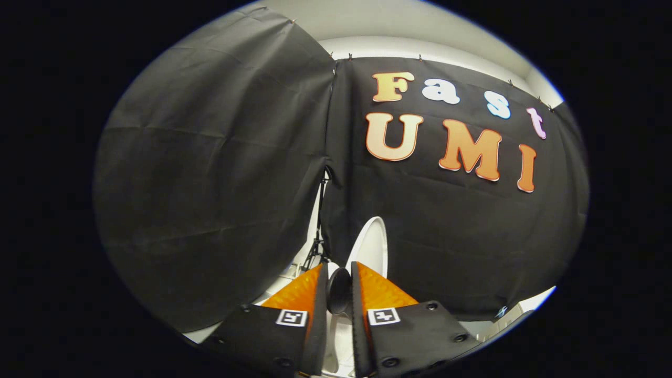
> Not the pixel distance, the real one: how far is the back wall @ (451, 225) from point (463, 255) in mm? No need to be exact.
Somewhere around 248 mm.
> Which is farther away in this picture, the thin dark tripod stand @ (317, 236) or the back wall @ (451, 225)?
That's the thin dark tripod stand.
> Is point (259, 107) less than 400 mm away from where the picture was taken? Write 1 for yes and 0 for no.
0
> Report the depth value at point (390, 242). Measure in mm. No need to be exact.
About 1011 mm.
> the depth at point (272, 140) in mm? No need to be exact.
Looks like 729 mm.
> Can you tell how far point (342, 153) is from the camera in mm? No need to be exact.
About 1132 mm from the camera.
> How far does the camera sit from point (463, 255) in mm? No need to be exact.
Somewhere near 780 mm.
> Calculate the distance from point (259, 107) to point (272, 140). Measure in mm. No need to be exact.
Around 195 mm, point to point.
